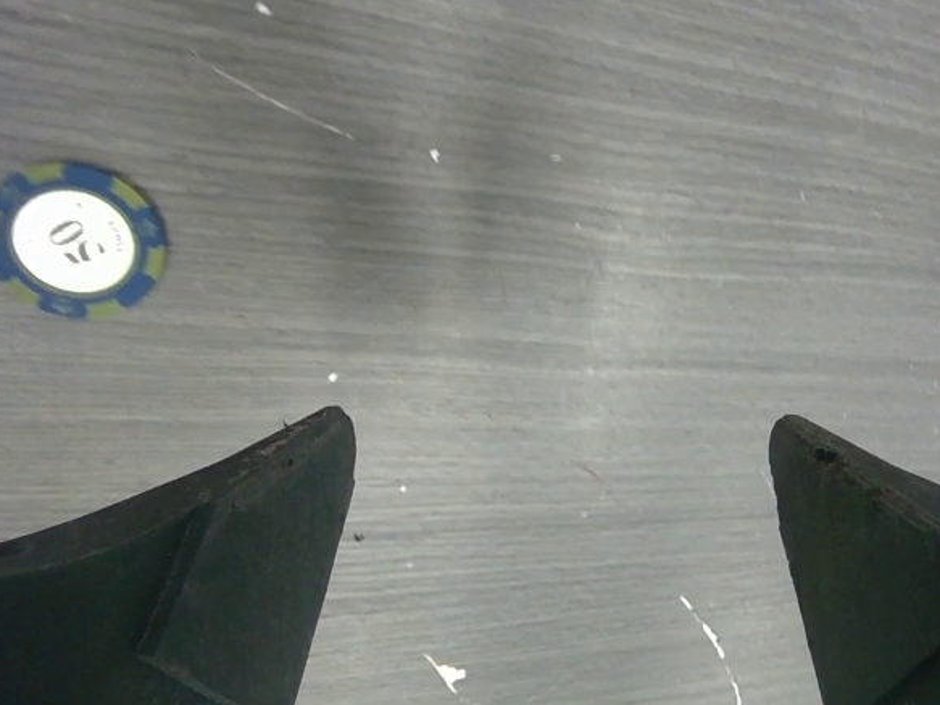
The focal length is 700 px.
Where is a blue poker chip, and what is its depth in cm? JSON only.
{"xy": [74, 234], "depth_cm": 17.6}
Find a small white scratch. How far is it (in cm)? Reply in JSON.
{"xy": [710, 634], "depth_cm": 30.0}
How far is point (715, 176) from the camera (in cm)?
23.3
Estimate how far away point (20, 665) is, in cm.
5.9
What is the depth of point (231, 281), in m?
0.194
